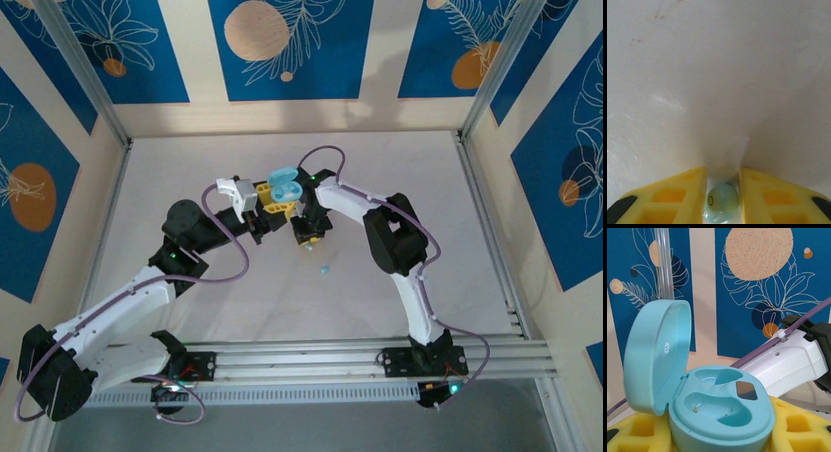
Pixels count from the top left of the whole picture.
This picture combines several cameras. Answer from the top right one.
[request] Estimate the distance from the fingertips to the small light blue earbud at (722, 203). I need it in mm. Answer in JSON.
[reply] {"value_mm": 12}
